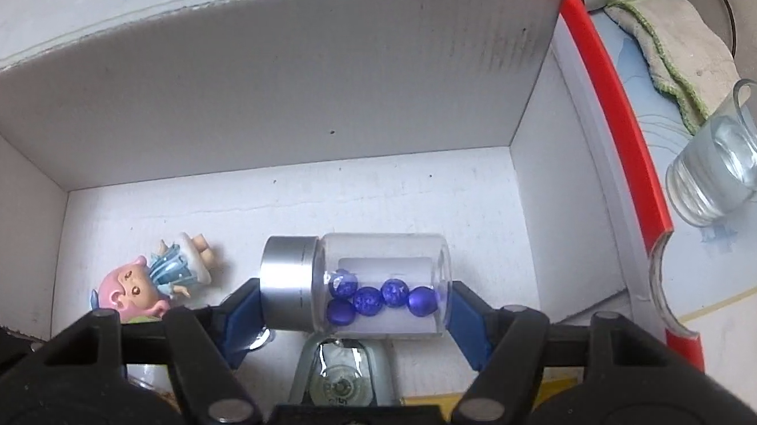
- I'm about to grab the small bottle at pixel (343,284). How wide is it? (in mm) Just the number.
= 34
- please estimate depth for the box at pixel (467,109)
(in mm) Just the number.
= 192
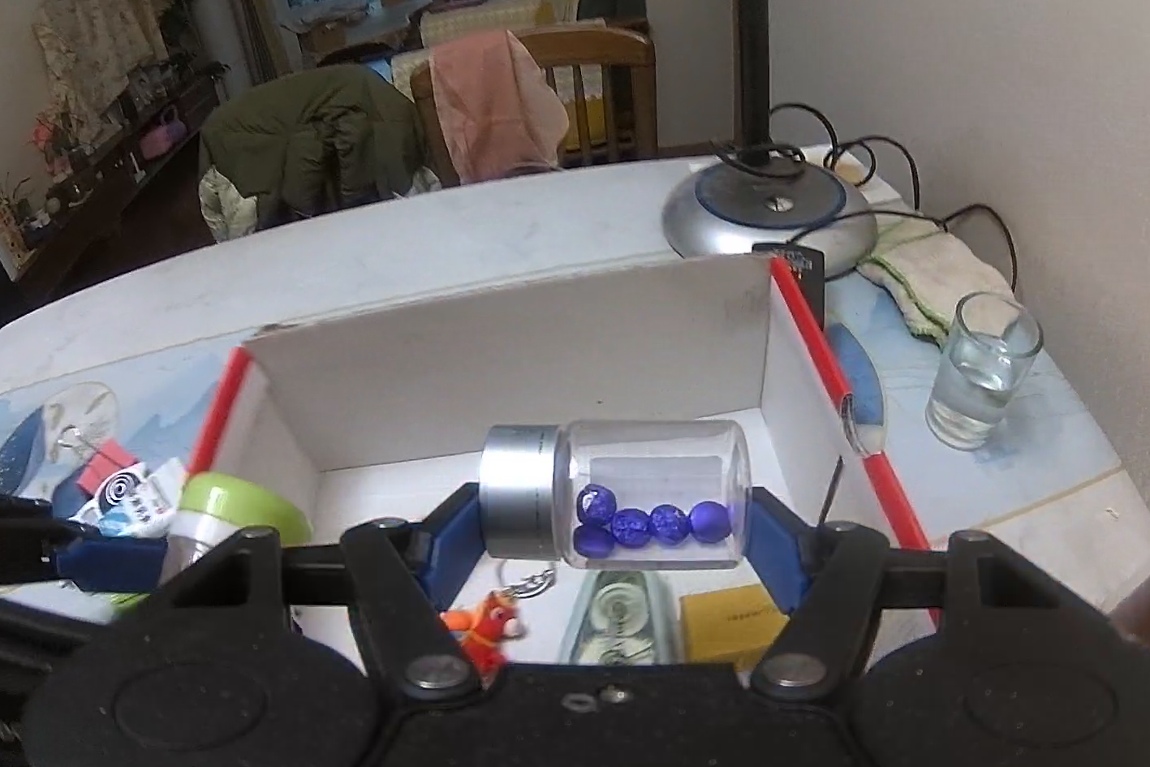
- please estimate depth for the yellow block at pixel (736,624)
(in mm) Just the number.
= 229
